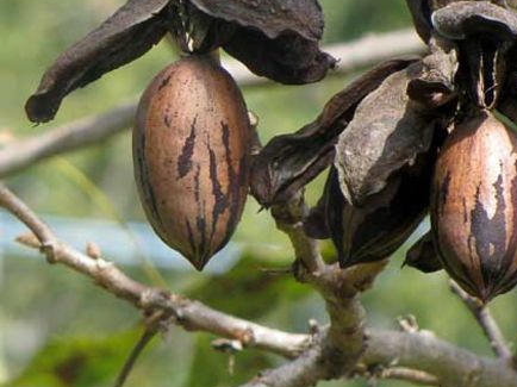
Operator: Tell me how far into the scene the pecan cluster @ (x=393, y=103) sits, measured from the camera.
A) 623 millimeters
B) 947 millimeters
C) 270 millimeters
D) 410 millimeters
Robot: D)
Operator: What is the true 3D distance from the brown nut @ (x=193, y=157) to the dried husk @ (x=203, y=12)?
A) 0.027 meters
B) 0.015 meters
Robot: A)
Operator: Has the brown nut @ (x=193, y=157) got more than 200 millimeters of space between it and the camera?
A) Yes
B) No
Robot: A)
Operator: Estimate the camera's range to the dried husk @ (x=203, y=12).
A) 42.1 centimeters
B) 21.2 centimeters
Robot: A)
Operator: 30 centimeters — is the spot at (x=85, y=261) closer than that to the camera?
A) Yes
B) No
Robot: B)
